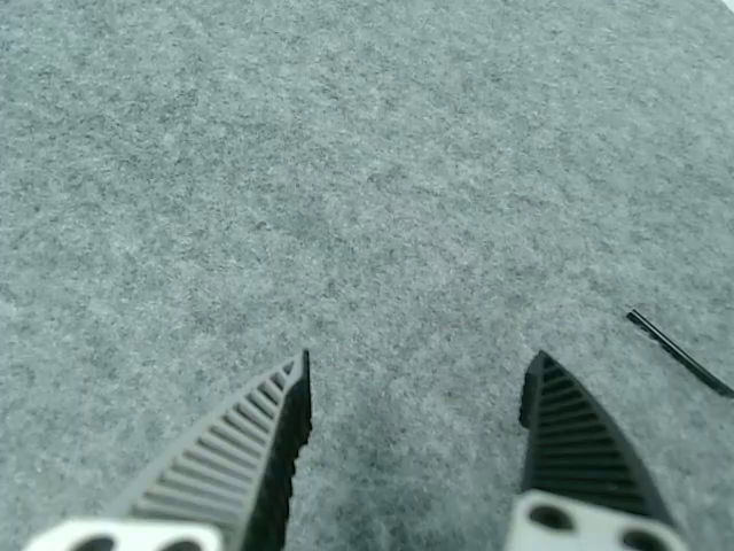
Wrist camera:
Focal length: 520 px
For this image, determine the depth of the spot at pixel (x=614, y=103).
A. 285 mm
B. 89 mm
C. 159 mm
A. 285 mm
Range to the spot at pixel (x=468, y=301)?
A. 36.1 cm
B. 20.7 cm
B. 20.7 cm
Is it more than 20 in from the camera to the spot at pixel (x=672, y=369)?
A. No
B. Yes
A. No
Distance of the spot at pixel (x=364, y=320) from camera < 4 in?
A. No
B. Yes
A. No
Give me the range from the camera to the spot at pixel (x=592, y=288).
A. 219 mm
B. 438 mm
A. 219 mm
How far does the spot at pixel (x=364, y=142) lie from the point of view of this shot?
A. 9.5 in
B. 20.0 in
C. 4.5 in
A. 9.5 in
